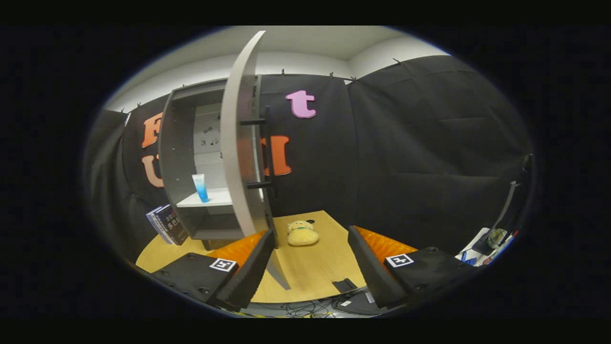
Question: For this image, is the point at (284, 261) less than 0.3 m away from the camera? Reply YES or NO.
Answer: NO

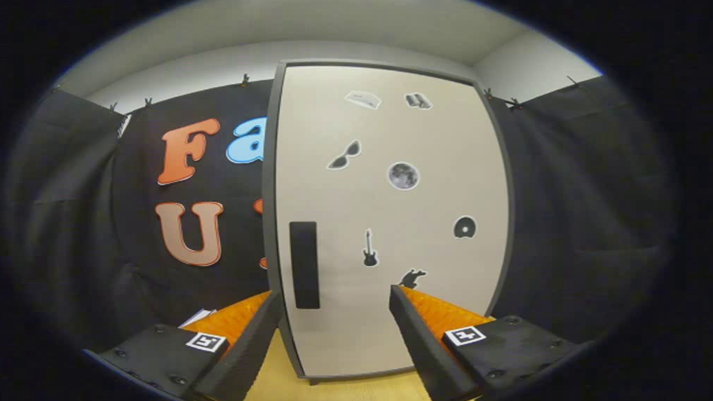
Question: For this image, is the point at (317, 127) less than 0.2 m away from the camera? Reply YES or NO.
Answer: NO

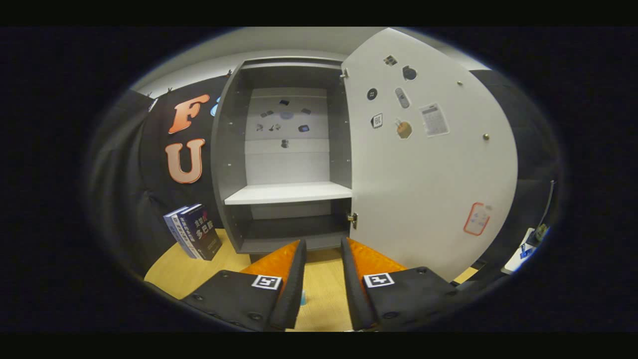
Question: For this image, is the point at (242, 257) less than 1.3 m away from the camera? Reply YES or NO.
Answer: YES

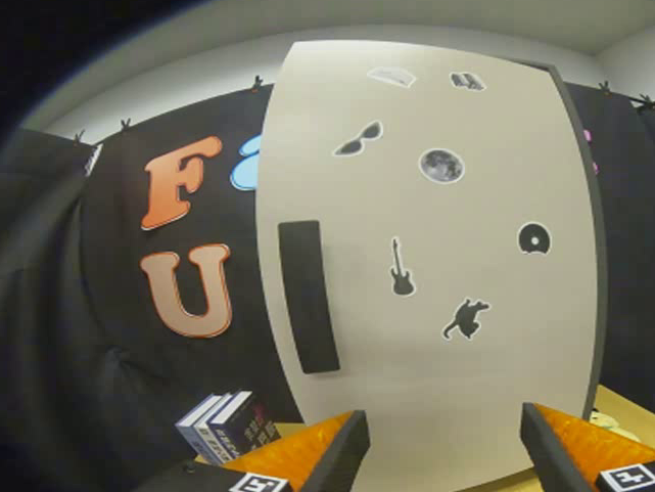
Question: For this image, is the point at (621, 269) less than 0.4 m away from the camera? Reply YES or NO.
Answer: NO

